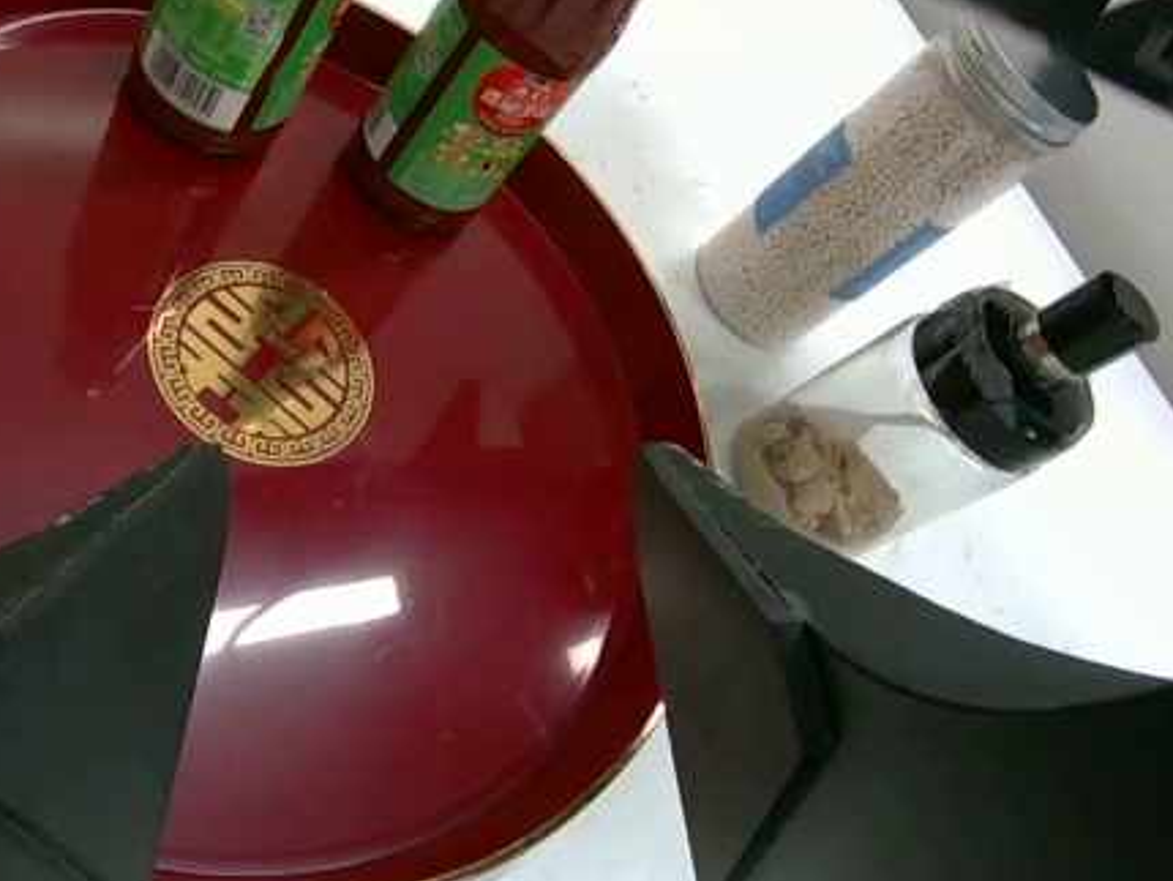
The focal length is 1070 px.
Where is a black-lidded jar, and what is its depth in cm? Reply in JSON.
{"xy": [967, 396], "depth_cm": 32.7}
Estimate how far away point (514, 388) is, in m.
0.362
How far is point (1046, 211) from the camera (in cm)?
72.9
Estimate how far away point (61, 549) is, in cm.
10.2
